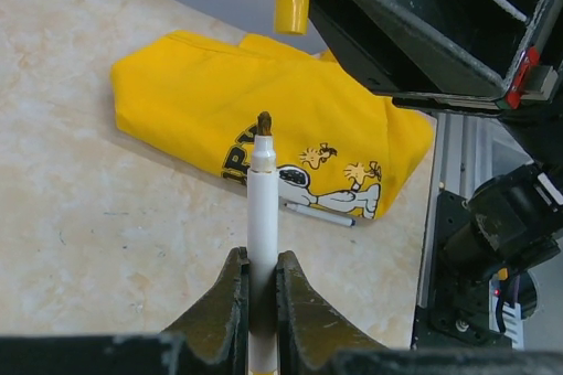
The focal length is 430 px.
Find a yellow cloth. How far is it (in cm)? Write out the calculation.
Location: (190, 93)
Edges: (121, 60), (416, 166)
Apparent size = sqrt((416 - 121)^2 + (166 - 60)^2) = 313 px
Physical size ≈ 37.4 cm
Depth = focal length * physical size / apparent size = 430 * 37.4 / 313 = 51.4 cm
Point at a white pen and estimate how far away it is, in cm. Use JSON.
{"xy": [262, 183], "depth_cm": 11.8}
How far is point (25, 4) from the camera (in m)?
0.560
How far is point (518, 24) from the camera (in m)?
0.129
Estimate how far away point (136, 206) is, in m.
0.445
